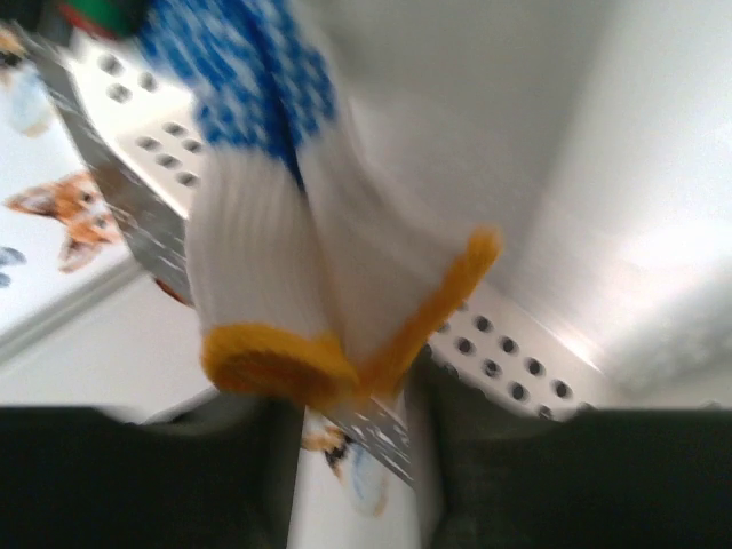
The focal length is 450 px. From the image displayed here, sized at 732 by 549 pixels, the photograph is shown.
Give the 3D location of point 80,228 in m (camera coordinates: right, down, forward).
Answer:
(-0.417, -0.076, 0.670)

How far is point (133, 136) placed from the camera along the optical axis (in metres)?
0.214

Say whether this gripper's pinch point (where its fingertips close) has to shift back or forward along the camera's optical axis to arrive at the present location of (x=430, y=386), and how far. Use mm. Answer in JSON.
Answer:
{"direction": "back", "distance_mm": 56}

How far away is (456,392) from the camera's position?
8.8 cm

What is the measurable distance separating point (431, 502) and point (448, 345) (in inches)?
4.37

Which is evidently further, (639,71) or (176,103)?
(176,103)

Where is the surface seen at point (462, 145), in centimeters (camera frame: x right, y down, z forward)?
(4.1, -5.2, 17.5)

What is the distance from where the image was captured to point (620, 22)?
4.84 inches

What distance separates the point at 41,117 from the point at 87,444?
2.221ft

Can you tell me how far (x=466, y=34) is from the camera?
0.145 m

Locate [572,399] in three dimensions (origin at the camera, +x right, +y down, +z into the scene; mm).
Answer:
(93, 52, 192)

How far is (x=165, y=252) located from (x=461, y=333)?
0.484 meters

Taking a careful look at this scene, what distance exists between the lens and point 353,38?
0.174 metres

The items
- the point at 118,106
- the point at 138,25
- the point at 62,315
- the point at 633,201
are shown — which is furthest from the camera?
the point at 62,315

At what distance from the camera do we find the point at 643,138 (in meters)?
0.136

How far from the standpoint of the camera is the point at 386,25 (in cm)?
16.1

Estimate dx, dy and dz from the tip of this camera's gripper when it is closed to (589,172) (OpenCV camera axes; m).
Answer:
(0.080, -0.055, 0.002)

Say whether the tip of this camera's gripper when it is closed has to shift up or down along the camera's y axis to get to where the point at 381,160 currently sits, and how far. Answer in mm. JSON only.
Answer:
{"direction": "up", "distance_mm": 73}

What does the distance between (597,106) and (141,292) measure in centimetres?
75.7

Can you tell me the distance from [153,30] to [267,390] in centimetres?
7.4

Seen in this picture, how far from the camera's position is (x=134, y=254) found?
0.704 meters

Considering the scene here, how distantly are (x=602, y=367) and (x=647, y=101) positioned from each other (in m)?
0.116

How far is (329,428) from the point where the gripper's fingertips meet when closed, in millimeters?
487

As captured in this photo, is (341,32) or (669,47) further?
(341,32)

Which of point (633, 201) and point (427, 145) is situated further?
point (427, 145)

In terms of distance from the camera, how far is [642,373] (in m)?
0.187

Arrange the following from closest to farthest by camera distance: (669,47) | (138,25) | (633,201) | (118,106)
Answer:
1. (138,25)
2. (669,47)
3. (633,201)
4. (118,106)
